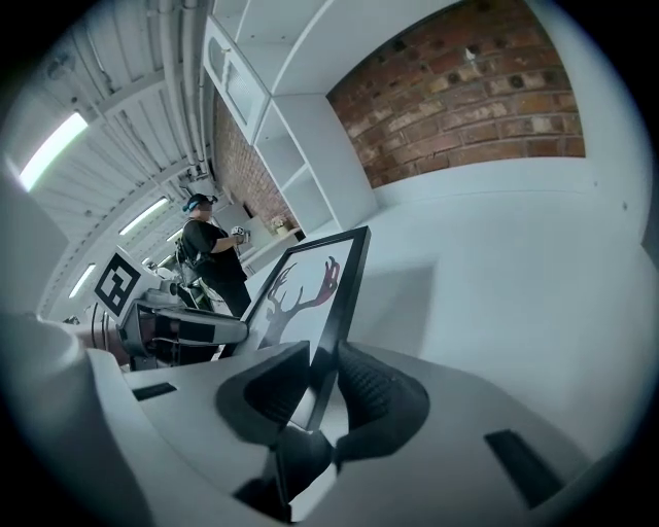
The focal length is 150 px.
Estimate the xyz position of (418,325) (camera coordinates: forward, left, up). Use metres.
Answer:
(0.144, -0.098, -0.063)

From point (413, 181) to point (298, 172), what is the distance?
1.273ft

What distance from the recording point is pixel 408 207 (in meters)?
0.445

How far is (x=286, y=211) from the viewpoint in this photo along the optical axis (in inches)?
56.63

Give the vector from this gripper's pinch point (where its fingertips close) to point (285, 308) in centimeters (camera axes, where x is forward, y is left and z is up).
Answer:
(4.4, 3.3, 1.1)

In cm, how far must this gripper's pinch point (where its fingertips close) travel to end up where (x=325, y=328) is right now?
1.4

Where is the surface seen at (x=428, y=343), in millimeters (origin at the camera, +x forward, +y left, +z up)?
(124, -98, -74)

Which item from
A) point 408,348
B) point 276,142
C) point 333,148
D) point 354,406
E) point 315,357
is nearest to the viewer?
point 354,406

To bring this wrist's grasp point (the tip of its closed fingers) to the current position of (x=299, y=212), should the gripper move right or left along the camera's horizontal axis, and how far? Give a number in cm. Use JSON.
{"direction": "left", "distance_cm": 11.8}

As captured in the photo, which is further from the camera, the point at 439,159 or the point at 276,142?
the point at 276,142

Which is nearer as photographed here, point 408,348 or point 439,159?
point 408,348

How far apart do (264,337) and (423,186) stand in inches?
22.59

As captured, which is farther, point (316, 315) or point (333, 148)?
point (333, 148)

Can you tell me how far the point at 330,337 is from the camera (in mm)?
113

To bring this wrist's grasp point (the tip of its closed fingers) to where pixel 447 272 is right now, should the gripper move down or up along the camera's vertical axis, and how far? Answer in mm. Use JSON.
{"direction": "up", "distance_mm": 45}

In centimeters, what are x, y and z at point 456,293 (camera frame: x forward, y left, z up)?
(14.6, -15.0, -3.2)

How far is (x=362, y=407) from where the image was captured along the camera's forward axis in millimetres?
70

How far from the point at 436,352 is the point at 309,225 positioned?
27.63 inches

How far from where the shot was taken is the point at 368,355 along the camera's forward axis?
3.27 inches

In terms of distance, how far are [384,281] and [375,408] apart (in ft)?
0.597

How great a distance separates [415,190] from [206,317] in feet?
2.020

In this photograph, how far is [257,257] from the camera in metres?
1.190

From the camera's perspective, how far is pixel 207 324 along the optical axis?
0.435ft

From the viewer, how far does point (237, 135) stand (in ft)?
3.751

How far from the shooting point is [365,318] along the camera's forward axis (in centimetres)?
18.9

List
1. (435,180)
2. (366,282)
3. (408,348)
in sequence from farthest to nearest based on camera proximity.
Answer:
1. (435,180)
2. (366,282)
3. (408,348)

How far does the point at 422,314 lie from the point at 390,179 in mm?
607
